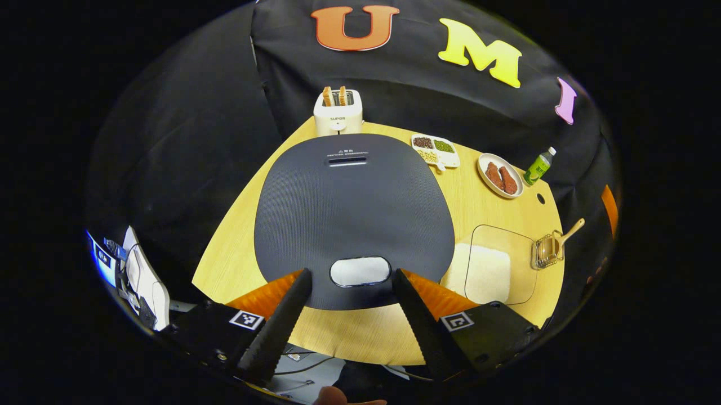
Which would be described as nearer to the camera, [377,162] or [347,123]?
[377,162]

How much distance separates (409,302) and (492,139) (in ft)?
2.506

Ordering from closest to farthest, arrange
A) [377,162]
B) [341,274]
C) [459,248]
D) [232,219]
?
1. [341,274]
2. [377,162]
3. [459,248]
4. [232,219]

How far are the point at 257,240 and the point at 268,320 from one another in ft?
0.304

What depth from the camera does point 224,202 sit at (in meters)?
0.667

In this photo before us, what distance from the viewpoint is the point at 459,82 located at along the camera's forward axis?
0.404 m

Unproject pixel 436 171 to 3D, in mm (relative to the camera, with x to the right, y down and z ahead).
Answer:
(214, -108, 462)

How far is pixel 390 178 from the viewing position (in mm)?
179

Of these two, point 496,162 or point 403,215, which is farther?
point 496,162

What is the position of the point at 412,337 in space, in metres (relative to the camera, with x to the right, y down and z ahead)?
(0.094, 0.266, 0.226)

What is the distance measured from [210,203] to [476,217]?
3.188 ft

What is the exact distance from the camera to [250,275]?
28.6 centimetres

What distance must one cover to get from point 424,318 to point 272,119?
904 mm

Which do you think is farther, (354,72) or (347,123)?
(354,72)

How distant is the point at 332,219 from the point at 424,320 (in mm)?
115

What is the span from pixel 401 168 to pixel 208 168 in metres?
0.742

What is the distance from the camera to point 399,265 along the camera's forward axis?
5.40 inches

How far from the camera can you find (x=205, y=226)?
1.998 feet

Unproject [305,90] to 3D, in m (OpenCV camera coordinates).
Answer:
(-0.217, -0.518, 0.556)

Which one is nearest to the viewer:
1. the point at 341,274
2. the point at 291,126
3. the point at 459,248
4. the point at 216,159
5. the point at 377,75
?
the point at 341,274

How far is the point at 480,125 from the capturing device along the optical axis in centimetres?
51.1

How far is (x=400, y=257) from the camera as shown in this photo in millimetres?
140

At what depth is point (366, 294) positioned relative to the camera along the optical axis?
0.125 metres
